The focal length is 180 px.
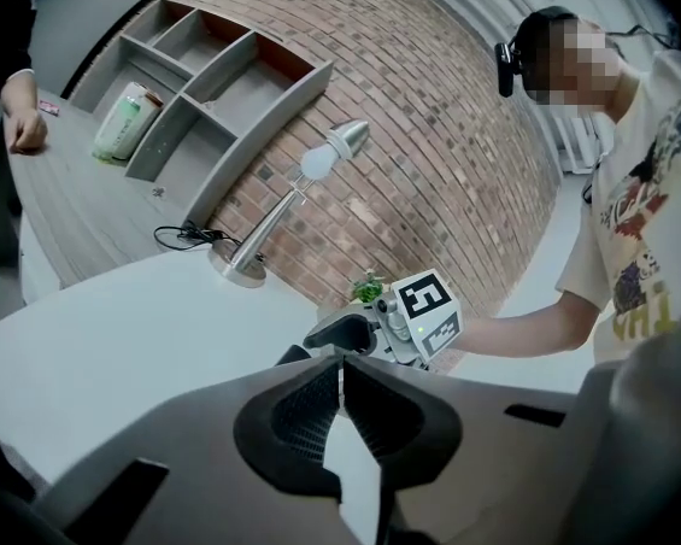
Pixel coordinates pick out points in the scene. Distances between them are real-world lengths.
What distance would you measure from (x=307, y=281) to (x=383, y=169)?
46.3 cm

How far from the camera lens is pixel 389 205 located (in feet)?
1.96

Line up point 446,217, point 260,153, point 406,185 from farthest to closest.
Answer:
point 446,217
point 406,185
point 260,153

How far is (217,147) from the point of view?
1.397 feet

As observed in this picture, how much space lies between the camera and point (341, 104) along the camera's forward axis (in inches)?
18.63

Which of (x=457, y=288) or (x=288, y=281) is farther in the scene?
(x=457, y=288)

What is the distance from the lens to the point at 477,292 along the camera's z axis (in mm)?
804

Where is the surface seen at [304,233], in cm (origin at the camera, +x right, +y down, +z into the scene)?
(-11.6, -12.6, 57.0)

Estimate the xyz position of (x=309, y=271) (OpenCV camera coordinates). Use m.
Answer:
(-0.105, -0.002, 0.606)

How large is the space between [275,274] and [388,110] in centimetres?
69.9

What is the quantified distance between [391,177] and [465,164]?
0.38 metres

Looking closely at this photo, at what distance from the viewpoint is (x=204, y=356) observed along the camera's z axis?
0.17 m

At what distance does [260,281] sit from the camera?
424 millimetres

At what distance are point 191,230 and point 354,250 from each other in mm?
481

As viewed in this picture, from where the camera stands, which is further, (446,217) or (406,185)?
(446,217)

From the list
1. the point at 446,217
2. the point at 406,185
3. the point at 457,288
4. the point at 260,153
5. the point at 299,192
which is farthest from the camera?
the point at 457,288

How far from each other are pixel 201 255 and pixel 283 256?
266 millimetres

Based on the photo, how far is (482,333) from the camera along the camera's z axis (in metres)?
0.22

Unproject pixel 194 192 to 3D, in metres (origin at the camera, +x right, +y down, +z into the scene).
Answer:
(-0.449, -0.246, 0.446)

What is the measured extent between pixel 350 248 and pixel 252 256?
31.9cm

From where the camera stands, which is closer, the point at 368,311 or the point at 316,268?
the point at 368,311

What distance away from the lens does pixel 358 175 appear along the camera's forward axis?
552mm

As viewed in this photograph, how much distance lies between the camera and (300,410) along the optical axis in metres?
0.06
